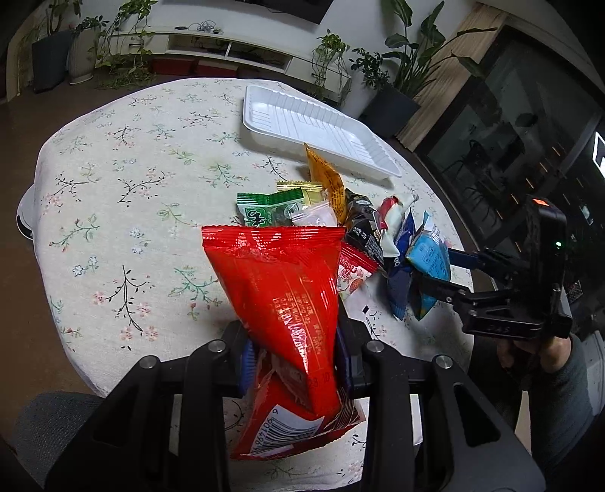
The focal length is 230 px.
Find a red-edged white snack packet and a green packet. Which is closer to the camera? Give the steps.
Red-edged white snack packet: at (356, 265), depth: about 15.5 cm
Green packet: at (261, 210), depth: about 20.7 cm
Compare the depths: 15.5 < 20.7
Closer to the camera: red-edged white snack packet
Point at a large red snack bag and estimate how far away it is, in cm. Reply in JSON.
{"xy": [276, 275], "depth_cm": 9.0}
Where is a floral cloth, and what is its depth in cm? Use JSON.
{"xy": [129, 180], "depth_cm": 17.9}
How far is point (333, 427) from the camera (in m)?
0.070
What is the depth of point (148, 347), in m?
0.117
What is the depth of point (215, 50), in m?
1.319
